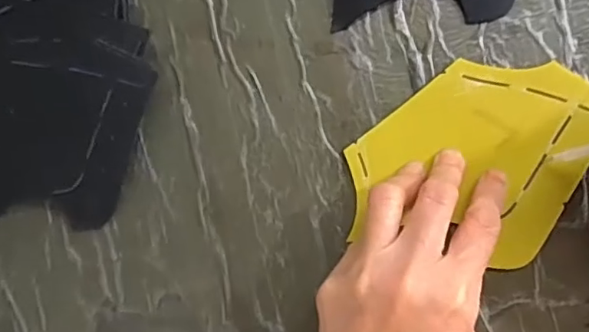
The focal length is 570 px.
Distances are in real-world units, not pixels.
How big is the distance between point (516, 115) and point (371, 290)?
12.5 cm

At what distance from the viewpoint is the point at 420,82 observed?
0.305m

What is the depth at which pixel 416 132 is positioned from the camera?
0.304 meters

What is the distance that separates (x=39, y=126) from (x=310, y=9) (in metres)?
0.169

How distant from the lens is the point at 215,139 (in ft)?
1.102

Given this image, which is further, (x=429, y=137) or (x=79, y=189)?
(x=79, y=189)

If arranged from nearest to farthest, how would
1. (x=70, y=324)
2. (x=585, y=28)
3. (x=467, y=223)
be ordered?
(x=467, y=223)
(x=585, y=28)
(x=70, y=324)

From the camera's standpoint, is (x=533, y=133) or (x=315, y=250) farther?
(x=315, y=250)

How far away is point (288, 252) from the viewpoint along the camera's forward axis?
325mm

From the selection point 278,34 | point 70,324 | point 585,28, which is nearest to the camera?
point 585,28

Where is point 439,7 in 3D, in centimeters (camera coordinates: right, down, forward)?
(7.8, -8.5, 30.3)

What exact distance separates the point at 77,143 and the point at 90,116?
0.062 feet

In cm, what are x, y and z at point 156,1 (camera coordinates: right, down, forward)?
(-8.0, -9.5, 34.1)

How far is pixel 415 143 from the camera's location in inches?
12.00

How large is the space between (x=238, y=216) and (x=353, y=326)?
0.364ft

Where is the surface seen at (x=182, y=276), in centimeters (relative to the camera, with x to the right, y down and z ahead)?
(-6.5, 6.5, 34.1)

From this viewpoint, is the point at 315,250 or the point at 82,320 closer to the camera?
the point at 315,250

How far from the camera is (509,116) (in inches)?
11.52

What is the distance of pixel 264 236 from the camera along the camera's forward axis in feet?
1.076

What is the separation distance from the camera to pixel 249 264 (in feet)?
1.085

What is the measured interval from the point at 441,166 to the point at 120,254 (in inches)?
7.75

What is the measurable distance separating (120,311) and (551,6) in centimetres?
29.8

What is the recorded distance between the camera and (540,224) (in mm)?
291
